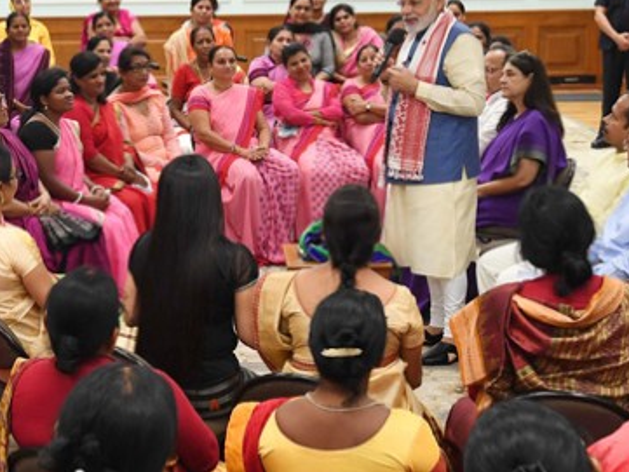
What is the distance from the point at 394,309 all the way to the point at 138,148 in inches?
146

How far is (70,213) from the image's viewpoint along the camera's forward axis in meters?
5.67

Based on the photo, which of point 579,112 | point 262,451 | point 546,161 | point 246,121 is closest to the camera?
point 262,451

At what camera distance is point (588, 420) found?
3094 mm

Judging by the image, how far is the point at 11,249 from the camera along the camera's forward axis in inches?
155

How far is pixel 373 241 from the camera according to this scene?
3.47 meters

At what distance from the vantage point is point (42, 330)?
3940 millimetres

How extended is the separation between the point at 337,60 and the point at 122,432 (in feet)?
22.9

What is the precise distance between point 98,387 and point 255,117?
5.20 meters

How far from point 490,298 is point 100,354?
3.51ft

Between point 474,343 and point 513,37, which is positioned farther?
point 513,37

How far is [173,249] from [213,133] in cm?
346

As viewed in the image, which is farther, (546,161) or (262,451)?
(546,161)

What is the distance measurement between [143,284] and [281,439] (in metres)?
1.09

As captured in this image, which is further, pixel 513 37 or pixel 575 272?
pixel 513 37

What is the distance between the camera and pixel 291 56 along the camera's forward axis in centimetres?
725

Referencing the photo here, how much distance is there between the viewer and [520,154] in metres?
5.56

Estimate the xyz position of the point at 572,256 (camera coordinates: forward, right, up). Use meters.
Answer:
(3.33, 0.62, -0.05)

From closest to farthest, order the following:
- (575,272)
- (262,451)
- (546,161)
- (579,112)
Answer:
(262,451) → (575,272) → (546,161) → (579,112)

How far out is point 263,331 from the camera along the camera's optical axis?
136 inches

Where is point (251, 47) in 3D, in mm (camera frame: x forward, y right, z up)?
(12866, -599, 1796)

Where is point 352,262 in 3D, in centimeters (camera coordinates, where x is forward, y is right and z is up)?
(345, 10, -7)

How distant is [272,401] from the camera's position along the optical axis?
2694mm
